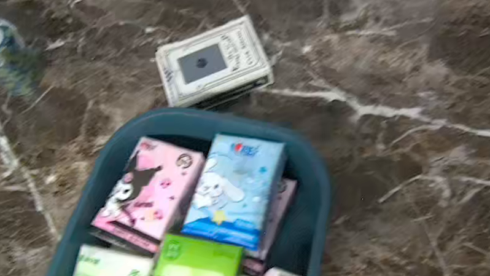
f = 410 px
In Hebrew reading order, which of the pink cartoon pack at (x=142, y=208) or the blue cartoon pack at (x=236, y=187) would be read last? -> The pink cartoon pack
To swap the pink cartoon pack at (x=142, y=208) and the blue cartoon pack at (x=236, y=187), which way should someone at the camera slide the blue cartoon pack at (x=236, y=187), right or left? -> Left
